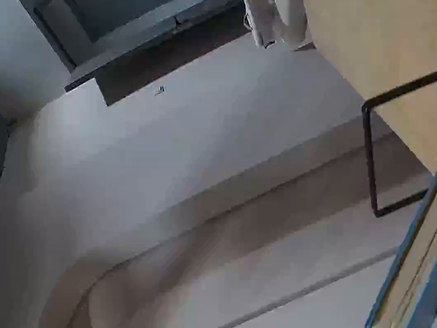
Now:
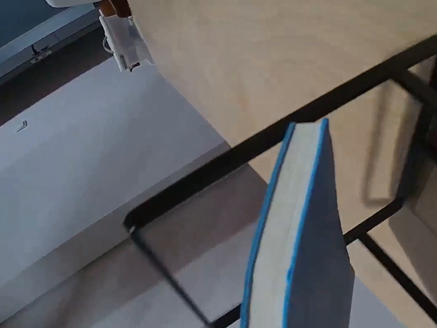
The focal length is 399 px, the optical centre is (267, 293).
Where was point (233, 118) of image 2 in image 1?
[382, 80]
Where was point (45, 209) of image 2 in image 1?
[177, 166]
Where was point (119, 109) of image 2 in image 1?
[252, 83]
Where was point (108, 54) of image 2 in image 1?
[245, 31]
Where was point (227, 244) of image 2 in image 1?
[337, 217]
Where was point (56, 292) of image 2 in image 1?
[177, 241]
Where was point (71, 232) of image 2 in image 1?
[198, 188]
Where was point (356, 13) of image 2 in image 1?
out of view
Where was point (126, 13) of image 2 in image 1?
out of view
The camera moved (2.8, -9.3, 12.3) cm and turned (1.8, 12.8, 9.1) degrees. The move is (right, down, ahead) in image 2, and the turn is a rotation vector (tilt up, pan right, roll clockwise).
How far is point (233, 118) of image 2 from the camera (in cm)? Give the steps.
Match in image 1: (382, 80)
Lens distortion: too large to triangulate
Depth ~ 44.4 cm
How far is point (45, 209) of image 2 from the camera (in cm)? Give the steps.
Match in image 1: (177, 166)
Lens distortion: too large to triangulate
Depth ~ 181.9 cm
